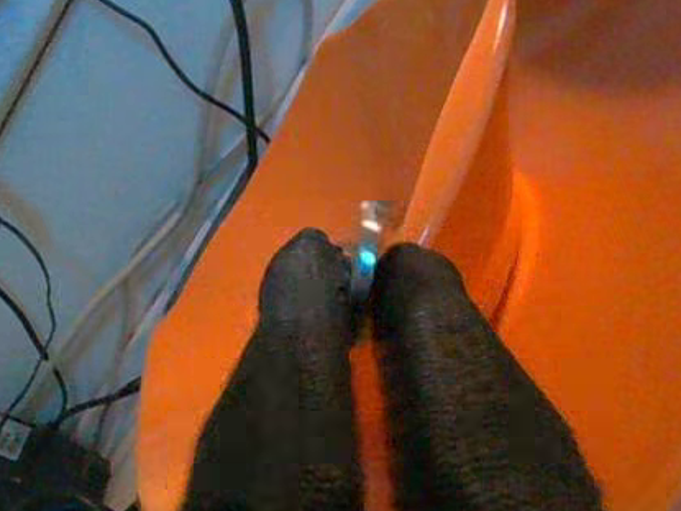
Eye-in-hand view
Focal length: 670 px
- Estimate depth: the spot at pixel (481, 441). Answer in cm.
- 6.2cm
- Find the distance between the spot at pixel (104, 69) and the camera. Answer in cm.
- 44.7cm
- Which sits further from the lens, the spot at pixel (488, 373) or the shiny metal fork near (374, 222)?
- The shiny metal fork near (374, 222)
